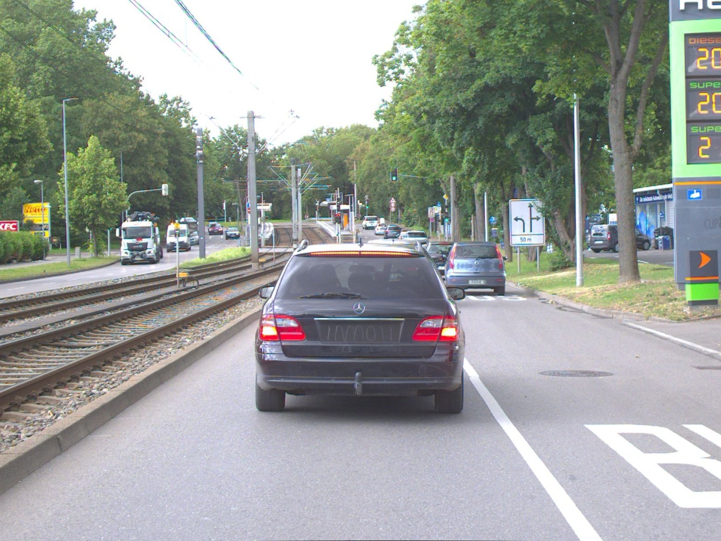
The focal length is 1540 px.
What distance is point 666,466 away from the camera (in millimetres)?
10369

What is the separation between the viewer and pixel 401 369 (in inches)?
475

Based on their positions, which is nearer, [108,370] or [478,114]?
[108,370]

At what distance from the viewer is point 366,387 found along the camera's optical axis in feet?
39.4

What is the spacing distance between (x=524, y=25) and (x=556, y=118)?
14.8 m

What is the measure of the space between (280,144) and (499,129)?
858 inches

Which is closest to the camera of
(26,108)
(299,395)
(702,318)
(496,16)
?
(299,395)

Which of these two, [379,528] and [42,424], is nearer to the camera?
[379,528]

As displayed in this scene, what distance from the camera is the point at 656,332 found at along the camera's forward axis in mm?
25052

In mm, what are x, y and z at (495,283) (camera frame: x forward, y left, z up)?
(41185, -3594, -354)

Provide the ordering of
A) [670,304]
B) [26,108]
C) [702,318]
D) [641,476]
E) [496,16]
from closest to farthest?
1. [641,476]
2. [702,318]
3. [670,304]
4. [496,16]
5. [26,108]

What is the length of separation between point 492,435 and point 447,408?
1071 mm

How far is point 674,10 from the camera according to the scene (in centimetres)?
3829

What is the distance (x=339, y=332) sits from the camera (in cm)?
1222

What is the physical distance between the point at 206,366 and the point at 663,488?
30.9 ft

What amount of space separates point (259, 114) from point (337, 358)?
2409 inches

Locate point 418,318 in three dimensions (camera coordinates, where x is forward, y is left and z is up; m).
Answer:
(12.06, -0.46, -0.37)

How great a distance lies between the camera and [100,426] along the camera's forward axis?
1177cm

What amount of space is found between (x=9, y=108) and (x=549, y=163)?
78.6 ft

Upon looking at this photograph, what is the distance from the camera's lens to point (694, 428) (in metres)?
12.6

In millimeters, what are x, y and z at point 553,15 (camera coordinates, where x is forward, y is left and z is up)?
(35290, -4408, 5807)

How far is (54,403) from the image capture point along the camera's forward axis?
13526 millimetres
